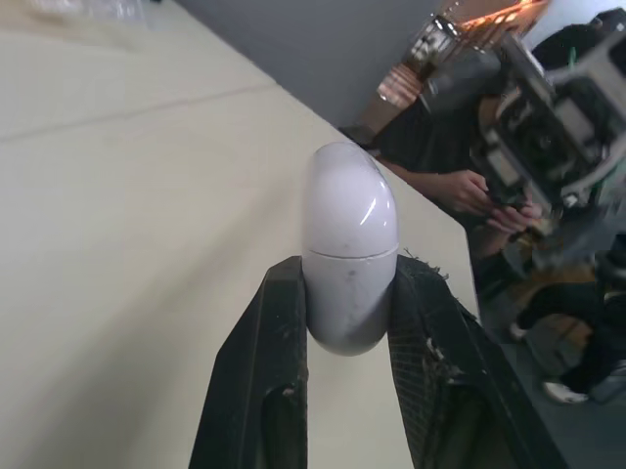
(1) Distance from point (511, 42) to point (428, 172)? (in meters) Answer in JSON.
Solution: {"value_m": 0.754}
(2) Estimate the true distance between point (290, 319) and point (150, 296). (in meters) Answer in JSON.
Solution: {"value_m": 0.144}
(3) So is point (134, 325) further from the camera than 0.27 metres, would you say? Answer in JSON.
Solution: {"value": false}
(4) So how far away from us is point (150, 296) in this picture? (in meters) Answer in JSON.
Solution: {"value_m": 0.187}
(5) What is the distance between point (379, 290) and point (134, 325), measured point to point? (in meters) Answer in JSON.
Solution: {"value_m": 0.137}
